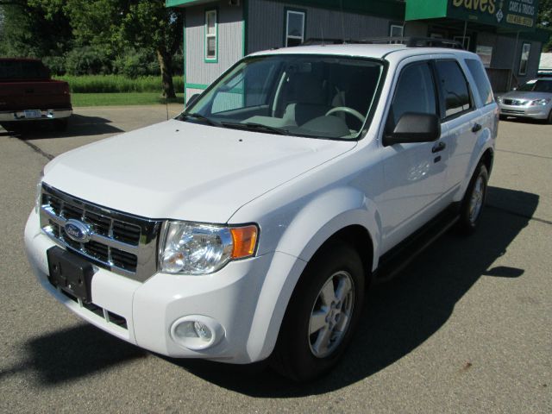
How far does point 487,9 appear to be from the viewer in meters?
20.1

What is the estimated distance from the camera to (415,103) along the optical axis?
363cm

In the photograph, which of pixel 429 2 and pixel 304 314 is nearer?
pixel 304 314

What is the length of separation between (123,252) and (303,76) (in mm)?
2099

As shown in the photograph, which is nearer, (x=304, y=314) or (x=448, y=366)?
(x=304, y=314)

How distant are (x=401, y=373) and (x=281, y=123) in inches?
70.5

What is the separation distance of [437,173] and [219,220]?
2324 millimetres

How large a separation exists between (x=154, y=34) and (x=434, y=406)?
21.8m

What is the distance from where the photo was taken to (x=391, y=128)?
10.5ft

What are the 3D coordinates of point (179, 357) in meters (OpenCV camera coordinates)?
(-0.44, 0.70, 2.26)

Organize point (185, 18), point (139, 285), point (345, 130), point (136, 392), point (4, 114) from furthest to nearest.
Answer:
1. point (185, 18)
2. point (4, 114)
3. point (345, 130)
4. point (136, 392)
5. point (139, 285)

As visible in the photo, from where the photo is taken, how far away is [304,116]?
345 centimetres

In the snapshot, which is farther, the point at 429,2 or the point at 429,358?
the point at 429,2

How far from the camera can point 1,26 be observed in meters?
51.6

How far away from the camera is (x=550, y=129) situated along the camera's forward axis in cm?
1553

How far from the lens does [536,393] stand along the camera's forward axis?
274 centimetres

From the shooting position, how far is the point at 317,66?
369cm

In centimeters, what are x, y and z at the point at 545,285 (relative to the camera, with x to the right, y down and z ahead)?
(230, 67, 418)

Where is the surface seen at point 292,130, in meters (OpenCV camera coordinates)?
(0.11, -0.51, 3.26)

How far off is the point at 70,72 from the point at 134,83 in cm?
1474

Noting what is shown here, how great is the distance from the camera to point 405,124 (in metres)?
3.01

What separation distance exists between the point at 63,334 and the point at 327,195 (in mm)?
1994

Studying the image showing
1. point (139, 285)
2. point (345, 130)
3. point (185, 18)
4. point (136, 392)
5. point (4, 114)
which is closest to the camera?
point (139, 285)
